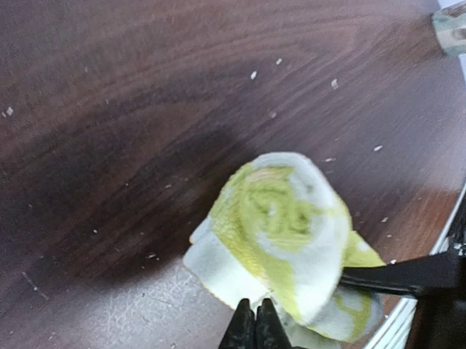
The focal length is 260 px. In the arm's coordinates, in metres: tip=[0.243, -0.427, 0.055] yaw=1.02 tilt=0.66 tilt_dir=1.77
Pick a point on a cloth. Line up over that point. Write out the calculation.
Cloth: at (275, 238)
Going straight down, the gripper lands at: (233, 290)
Gap right in the image ≈ 0.009 m
Gap up in the image ≈ 0.029 m
Image right, in the arm's axes = (cos(yaw), sin(yaw)) = (cos(1.02), sin(1.02)) = (0.523, 0.852)
Image up, in the arm's axes = (-sin(yaw), cos(yaw)) = (-0.852, 0.523)
Move = gap right × image right + gap up × image up = 0.009 × (0.523, 0.852) + 0.029 × (-0.852, 0.523) = (-0.020, 0.023) m
Target = tip + move = (0.243, -0.427) + (-0.020, 0.023) = (0.223, -0.404) m
Distance to move = √((-0.020)² + 0.023²) = 0.030 m
Lined up before moving (within 0.02 m)? 0.030 ≥ 0.02, so no
